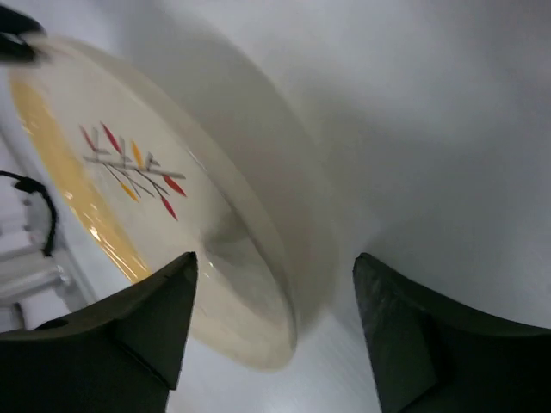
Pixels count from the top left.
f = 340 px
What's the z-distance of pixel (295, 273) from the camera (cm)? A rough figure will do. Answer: 17cm or so.
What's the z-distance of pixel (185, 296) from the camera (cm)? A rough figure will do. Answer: 13cm or so.
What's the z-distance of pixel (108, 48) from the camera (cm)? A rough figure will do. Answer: 23cm or so.
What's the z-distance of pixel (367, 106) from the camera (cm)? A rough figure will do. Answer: 13cm or so.
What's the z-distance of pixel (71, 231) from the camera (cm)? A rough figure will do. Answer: 40cm or so.
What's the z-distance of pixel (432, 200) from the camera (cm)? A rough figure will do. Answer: 12cm or so.
